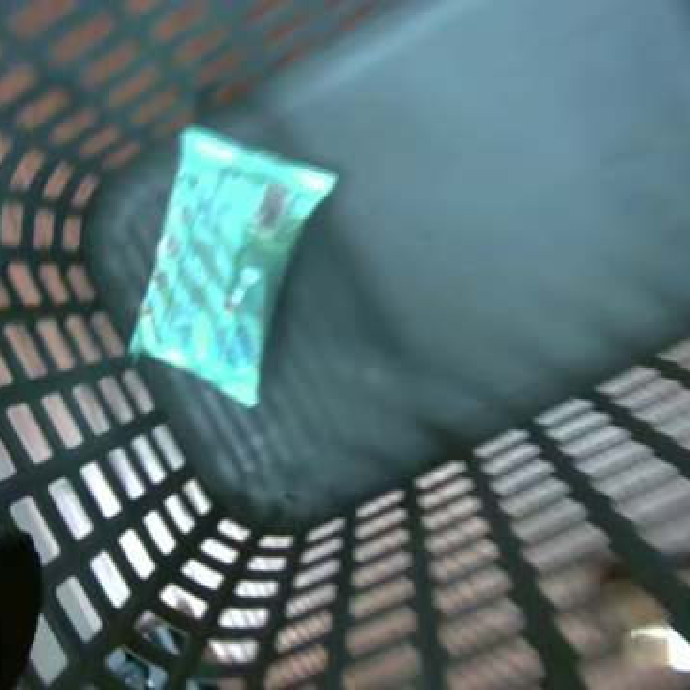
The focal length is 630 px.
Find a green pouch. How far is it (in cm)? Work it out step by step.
Pixel: (246, 192)
Edges: (183, 368), (261, 152)
Size in pixels = √((261 − 183)² + (368 − 152)²) = 230 px
Physical size ≈ 12.6 cm
Distance = focal length × physical size ÷ size in pixels = 630 × 12.6 ÷ 230 = 34.5 cm
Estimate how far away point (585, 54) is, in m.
0.341
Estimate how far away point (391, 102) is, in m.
0.350
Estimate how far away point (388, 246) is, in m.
0.356
